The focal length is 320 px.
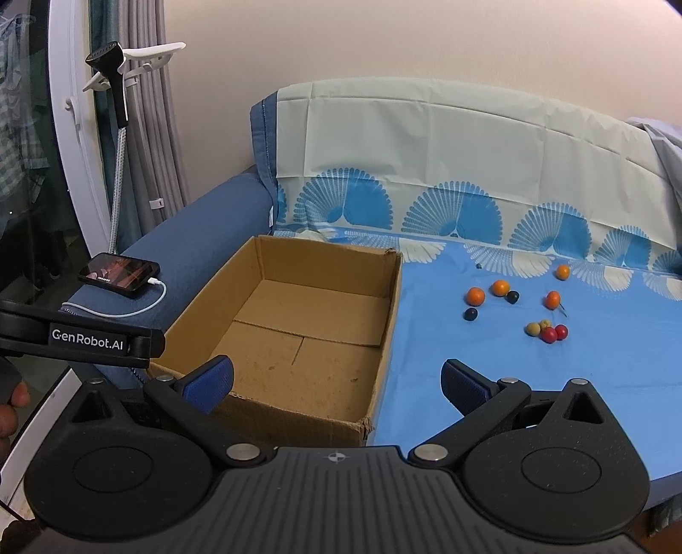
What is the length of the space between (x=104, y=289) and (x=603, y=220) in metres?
1.155

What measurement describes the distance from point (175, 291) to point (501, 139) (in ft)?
2.593

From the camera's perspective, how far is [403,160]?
740 mm

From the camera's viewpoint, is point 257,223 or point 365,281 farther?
point 257,223

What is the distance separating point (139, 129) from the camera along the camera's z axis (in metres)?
0.702

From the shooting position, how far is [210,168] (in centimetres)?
105.8

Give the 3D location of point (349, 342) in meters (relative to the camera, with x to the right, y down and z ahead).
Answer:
(0.018, 0.092, 0.503)

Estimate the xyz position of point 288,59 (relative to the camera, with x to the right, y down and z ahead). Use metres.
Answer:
(-0.152, -0.689, 0.790)

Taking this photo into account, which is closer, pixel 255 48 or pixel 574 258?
pixel 574 258

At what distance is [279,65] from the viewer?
2.642 ft

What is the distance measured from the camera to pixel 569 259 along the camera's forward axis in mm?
712

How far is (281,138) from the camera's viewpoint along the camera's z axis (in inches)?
30.42

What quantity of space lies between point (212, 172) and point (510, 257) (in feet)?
3.365

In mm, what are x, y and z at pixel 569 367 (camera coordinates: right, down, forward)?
(411, 146, 444)

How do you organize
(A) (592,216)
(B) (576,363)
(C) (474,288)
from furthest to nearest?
(A) (592,216) → (C) (474,288) → (B) (576,363)

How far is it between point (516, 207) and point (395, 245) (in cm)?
34.5

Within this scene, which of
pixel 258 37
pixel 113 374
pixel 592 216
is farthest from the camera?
pixel 258 37

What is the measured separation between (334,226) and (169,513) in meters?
0.828

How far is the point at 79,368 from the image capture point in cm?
34.6

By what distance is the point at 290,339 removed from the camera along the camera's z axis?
0.511m

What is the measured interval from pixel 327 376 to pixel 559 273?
2.012 feet

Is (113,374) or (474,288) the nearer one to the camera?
(113,374)

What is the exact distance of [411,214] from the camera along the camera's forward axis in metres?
0.789
